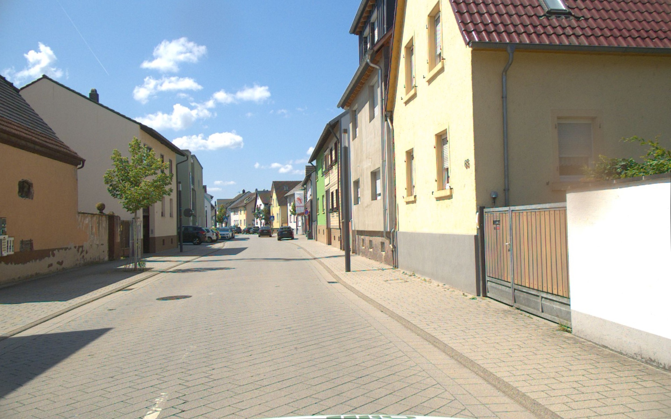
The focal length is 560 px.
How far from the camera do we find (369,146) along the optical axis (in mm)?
22453

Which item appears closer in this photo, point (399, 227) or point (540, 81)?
point (540, 81)

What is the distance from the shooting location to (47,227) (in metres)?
19.7

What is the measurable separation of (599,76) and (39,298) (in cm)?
1357

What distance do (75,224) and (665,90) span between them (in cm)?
2062

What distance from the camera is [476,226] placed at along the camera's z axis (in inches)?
450

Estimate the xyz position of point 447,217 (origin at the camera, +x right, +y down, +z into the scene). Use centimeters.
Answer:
(251, 25, 1336)

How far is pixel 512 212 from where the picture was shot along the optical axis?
968cm

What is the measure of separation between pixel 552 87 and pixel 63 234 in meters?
17.9

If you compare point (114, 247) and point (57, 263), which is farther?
point (114, 247)

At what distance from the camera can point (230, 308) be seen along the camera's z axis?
10528 millimetres

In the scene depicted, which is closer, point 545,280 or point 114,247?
point 545,280

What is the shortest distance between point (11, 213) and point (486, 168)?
1405 cm

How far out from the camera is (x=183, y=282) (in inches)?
652

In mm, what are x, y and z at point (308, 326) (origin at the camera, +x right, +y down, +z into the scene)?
(-489, 1740, 8530)

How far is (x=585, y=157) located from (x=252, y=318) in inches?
305

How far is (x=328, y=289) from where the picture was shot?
13839mm

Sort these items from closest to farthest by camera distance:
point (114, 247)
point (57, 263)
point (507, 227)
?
point (507, 227) < point (57, 263) < point (114, 247)

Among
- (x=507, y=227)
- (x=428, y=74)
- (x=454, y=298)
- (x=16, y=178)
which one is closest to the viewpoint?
(x=507, y=227)

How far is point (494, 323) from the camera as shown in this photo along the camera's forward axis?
8.16 m

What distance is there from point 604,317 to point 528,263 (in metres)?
2.52

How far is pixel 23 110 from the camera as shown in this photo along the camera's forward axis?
847 inches

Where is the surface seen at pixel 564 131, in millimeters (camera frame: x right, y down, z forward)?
(4732, -1517, 11951)
